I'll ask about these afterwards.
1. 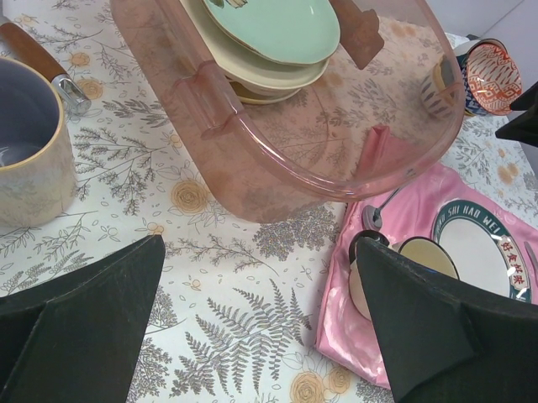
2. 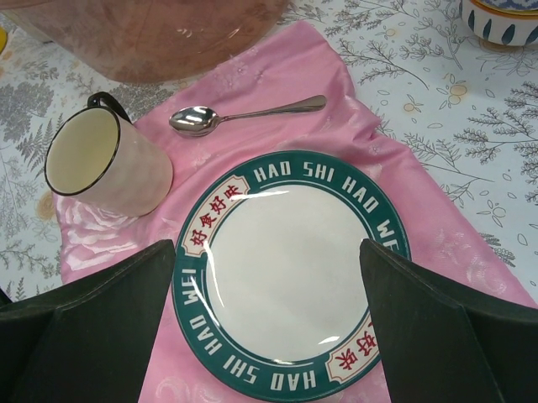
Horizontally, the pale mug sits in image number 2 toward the left.
